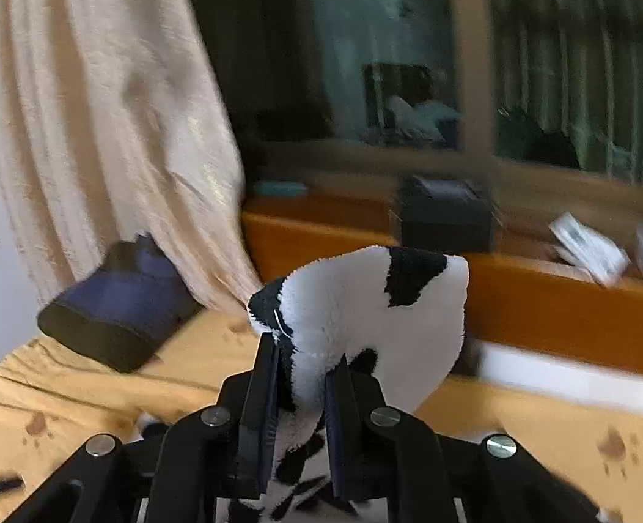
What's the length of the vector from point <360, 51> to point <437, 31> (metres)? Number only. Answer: 0.126
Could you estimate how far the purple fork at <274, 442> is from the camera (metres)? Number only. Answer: Not found.
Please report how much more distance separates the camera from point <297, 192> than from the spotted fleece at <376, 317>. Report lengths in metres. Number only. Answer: 0.421
